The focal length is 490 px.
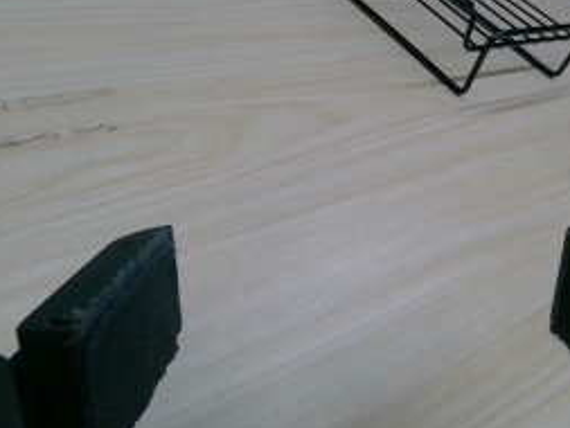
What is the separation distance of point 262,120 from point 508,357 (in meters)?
0.157

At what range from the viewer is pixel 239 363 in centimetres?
16.2

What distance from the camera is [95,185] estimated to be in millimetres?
201

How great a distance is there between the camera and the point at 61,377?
0.066 metres

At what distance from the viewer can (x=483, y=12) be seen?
40.3cm

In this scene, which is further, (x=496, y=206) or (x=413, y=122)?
(x=413, y=122)

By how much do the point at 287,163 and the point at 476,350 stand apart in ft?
0.382

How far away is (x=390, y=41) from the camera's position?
335 mm

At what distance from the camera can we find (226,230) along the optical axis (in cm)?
19.8

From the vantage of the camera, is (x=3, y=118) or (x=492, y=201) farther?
(x=492, y=201)

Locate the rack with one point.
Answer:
(478, 3)

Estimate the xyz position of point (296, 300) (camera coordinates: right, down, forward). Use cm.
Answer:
(0.5, 3.2, 18.2)

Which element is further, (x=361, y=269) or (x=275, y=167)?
(x=275, y=167)

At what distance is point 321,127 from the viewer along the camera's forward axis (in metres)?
0.255

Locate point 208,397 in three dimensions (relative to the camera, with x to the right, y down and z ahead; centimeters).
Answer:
(-2.3, 5.7, 15.2)

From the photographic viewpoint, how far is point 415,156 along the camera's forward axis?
25.4 cm

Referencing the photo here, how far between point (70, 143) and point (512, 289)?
19.9cm

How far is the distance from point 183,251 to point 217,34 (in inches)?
6.37
